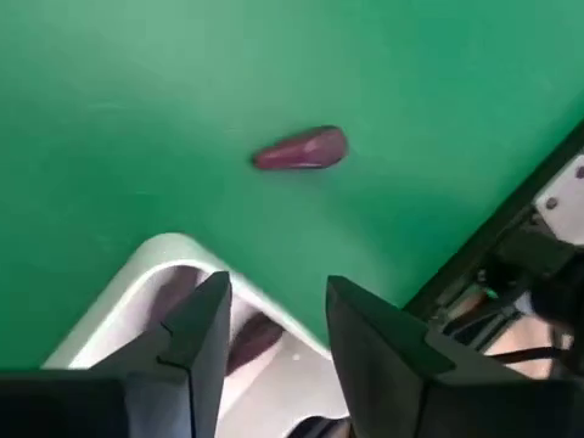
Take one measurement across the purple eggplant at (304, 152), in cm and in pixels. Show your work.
Real size ≈ 5.6 cm
Opposite edges: (258, 168), (346, 139)
Size in pixels = √((346 - 258)² + (168 - 139)²) = 93 px
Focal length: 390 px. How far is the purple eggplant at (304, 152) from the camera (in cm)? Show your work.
Depth = focal length × real size / size in pixels = 390 × 5.6 / 93 = 23.5 cm
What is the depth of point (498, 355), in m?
0.304
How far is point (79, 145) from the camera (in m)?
0.220
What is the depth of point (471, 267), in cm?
28.4
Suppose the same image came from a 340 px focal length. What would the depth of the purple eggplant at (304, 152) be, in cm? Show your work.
Depth = focal length × real size / size in pixels = 340 × 5.6 / 93 = 20.5 cm
